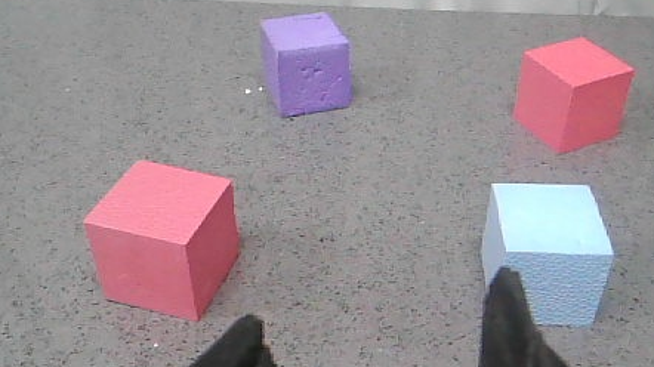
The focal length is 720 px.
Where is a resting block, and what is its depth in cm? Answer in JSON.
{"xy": [162, 231], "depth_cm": 39.1}
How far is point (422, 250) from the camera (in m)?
0.477
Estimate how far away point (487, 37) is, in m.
0.724
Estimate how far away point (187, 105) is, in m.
0.608
